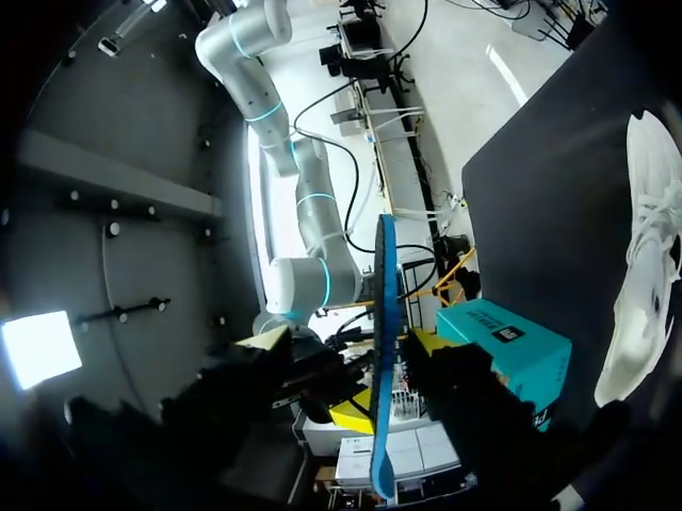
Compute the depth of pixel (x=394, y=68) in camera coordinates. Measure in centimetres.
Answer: 240.7 centimetres
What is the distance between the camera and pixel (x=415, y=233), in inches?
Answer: 119.1 inches
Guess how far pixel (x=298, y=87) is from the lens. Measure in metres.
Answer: 3.219 metres
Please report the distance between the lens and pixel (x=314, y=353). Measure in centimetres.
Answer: 24.7 centimetres
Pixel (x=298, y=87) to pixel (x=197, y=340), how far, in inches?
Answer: 171.9 inches
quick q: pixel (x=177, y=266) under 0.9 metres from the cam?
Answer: no
